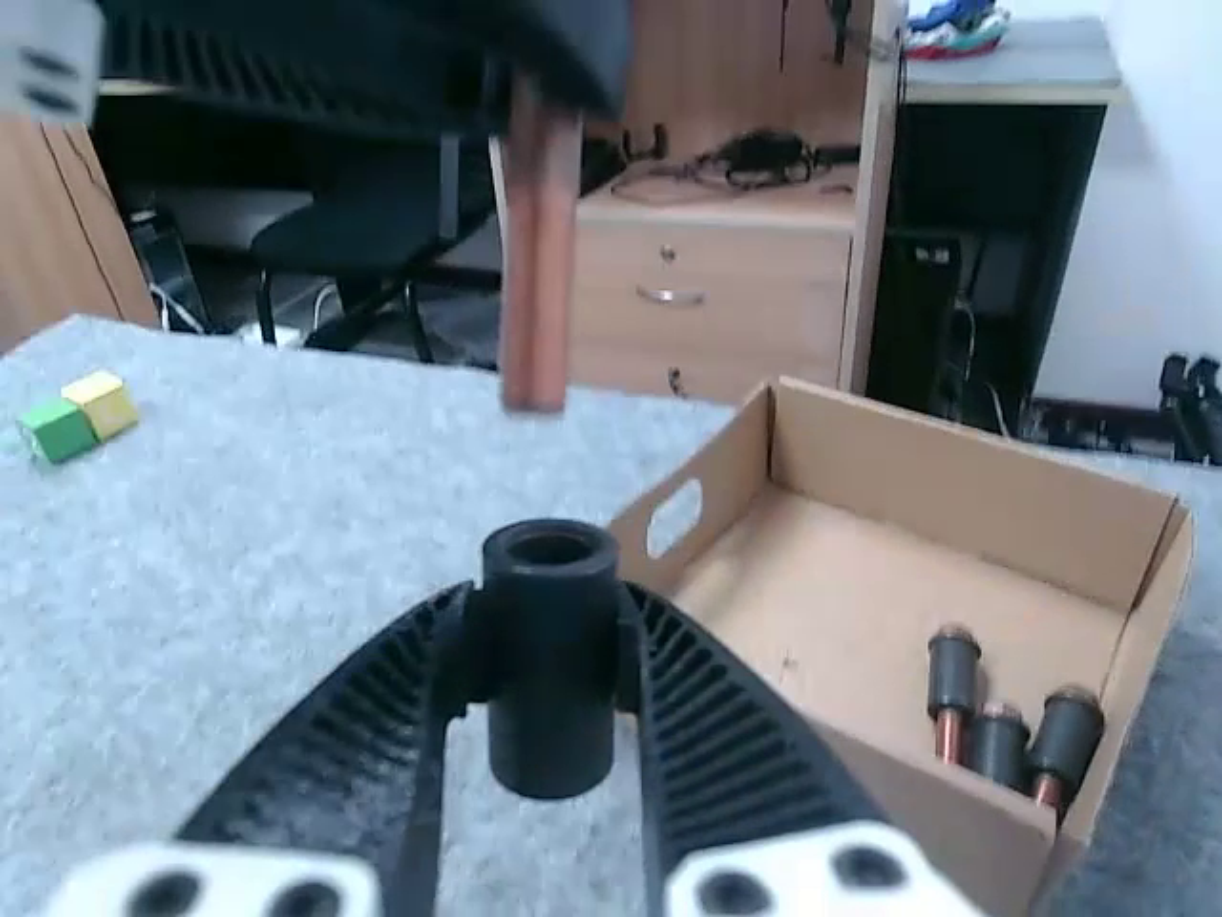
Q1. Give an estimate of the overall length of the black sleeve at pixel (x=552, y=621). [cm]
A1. 4 centimeters

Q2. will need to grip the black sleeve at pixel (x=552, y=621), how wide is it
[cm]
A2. 2 centimeters

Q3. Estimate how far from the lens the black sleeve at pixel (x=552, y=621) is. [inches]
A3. 5 inches

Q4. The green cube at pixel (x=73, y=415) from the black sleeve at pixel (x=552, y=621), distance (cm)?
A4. 57 centimeters

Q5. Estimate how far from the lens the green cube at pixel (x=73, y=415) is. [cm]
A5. 57 centimeters

